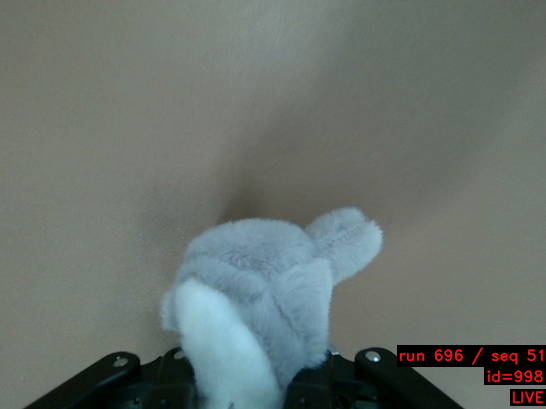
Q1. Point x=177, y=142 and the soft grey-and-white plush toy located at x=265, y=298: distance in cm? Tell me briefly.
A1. About 10.3cm, straight-line.

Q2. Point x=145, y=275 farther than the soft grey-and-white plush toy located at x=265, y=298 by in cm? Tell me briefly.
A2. That's about 8.2cm.

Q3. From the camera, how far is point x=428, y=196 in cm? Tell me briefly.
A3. I'd estimate 18.5cm.

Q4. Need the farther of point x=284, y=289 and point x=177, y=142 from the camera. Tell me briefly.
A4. Farther: point x=177, y=142

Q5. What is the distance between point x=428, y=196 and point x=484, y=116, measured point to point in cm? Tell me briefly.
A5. About 5.1cm, straight-line.

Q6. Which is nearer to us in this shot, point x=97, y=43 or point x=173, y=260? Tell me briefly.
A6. Point x=97, y=43 is nearer.

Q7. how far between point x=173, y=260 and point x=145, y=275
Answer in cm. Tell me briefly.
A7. It comes to 1.9cm.

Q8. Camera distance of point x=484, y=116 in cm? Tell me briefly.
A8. 17.4cm or so.

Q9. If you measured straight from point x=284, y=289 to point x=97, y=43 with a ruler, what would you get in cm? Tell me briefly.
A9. Around 15.1cm.

